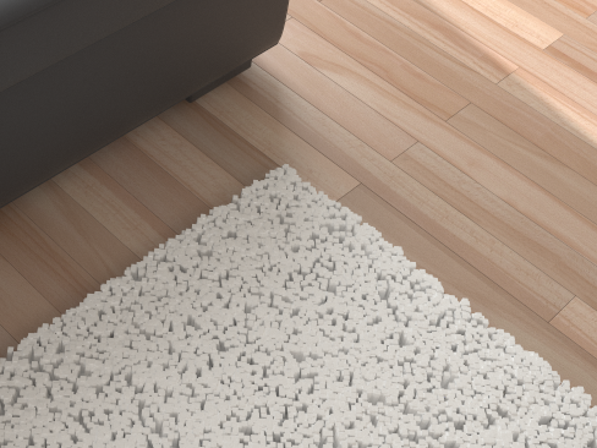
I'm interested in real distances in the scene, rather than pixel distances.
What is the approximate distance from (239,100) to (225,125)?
0.08 meters

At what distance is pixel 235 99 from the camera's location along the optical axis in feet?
6.90

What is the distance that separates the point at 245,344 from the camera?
5.58 feet

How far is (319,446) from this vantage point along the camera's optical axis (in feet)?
5.33

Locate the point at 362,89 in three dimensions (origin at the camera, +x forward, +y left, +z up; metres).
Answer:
(2.17, -0.13, 0.27)

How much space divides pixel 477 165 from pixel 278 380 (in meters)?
0.66

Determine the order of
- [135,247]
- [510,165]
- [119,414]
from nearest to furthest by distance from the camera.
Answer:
[119,414] < [135,247] < [510,165]

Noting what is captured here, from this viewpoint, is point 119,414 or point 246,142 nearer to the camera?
point 119,414

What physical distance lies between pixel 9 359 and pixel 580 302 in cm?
96

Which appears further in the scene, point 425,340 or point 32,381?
point 425,340

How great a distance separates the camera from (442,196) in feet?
6.58

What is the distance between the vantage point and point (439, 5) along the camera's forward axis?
239 cm

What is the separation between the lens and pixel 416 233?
6.36 ft

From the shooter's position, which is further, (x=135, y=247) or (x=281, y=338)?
(x=135, y=247)

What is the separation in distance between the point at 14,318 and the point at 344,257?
56cm

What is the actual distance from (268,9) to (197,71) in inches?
7.4

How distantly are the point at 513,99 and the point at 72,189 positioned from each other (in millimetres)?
913

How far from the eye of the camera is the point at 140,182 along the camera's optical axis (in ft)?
6.32

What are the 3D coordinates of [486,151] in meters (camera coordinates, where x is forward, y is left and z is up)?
(2.10, -0.36, 0.14)

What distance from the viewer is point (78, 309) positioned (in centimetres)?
169

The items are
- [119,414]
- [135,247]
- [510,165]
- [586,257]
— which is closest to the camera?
[119,414]

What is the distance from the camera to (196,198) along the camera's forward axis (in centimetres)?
192

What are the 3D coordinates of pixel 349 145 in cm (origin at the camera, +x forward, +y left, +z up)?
(206, -10, 15)
